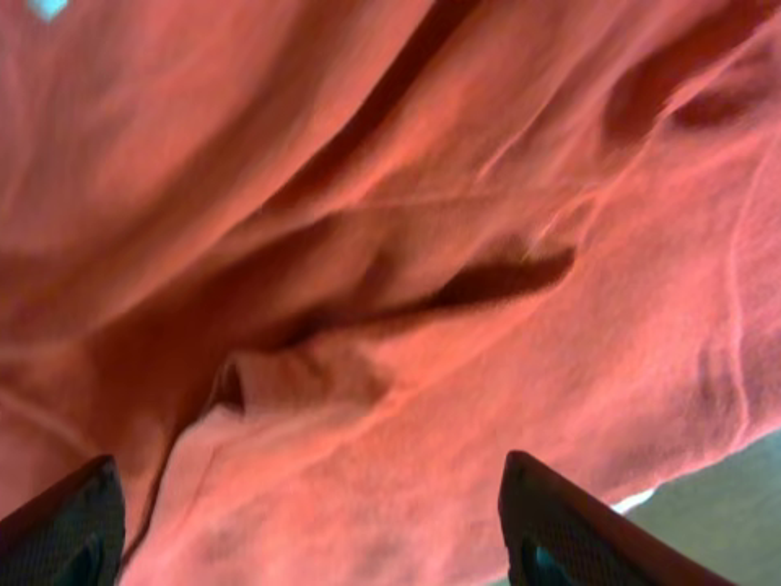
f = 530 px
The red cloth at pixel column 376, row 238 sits 12.4 centimeters from the camera.
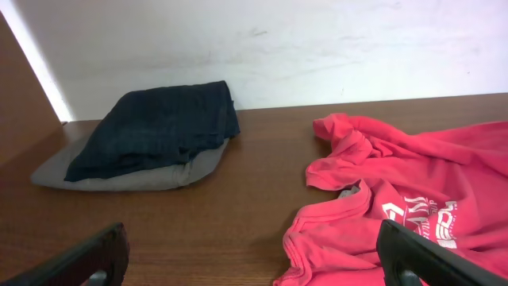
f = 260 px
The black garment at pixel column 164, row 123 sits 46.8 centimeters from the camera.
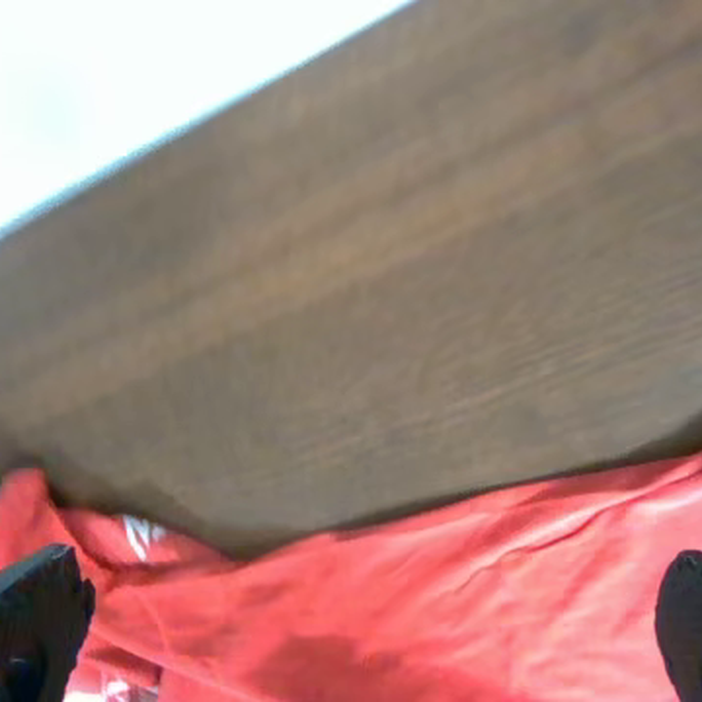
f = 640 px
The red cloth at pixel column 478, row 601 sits 36.6 centimeters from the camera.
